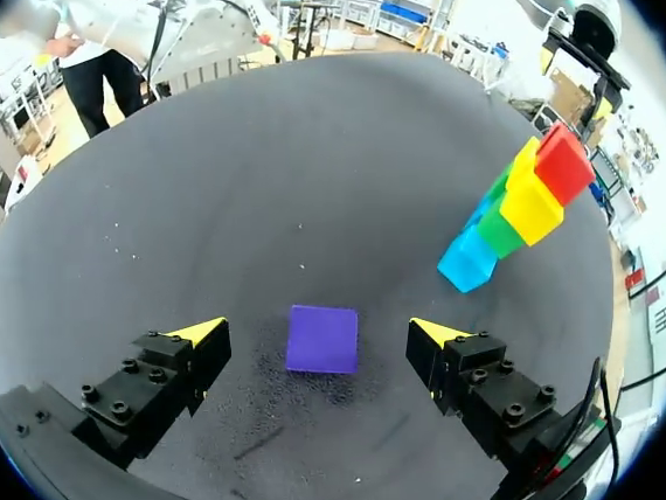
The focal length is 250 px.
- How far from the camera would you say the spot at pixel (383, 77) is? Answer in a sentence.
- The distance between the lens and the spot at pixel (383, 77) is 305 mm.
- does the spot at pixel (284, 242) sit closer to the lens than the spot at pixel (446, 196) does
- Yes
- What's the camera's distance to the spot at pixel (486, 73)? Answer in a sentence.
- In this image, the depth of the spot at pixel (486, 73) is roughly 1857 mm.
- So how far is the spot at pixel (284, 242) from the spot at pixel (390, 98)? Answer in a sentence.
- The spot at pixel (284, 242) and the spot at pixel (390, 98) are 248 mm apart.
- What distance separates the spot at pixel (439, 426) from the camera? Answer in a sentence.
- From the lens, the spot at pixel (439, 426) is about 114 mm away.
- For this image, is the camera closer to the spot at pixel (276, 377) or not, when compared with the spot at pixel (390, 98)?
- Yes
- Length of the straight line joining the spot at pixel (383, 77) and the spot at pixel (276, 377)? Answer in a sentence.
- Between the spot at pixel (383, 77) and the spot at pixel (276, 377), the distance is 396 mm.
- I need the actual distance from the spot at pixel (439, 426) to the spot at pixel (486, 73), not the on-screen one. Answer in a sentence.
- Taking depth into account, the spot at pixel (439, 426) and the spot at pixel (486, 73) are 3223 mm apart.
